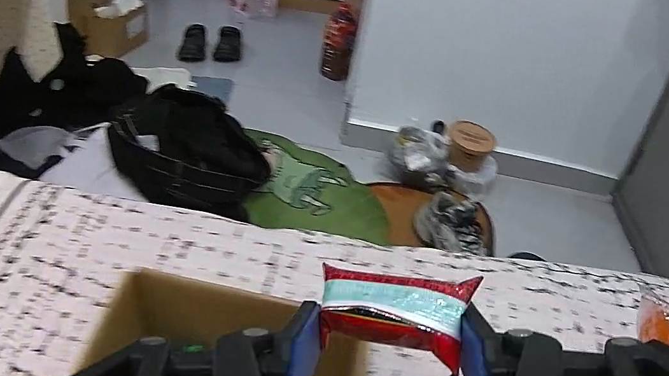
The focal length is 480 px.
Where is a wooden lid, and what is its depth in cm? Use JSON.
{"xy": [469, 137], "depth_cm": 128.7}
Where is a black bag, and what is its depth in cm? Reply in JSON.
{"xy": [204, 163], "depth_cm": 101.1}
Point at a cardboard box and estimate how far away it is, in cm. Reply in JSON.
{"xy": [154, 303], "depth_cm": 27.6}
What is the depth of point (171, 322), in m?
0.284
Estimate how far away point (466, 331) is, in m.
0.121
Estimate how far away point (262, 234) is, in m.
0.433
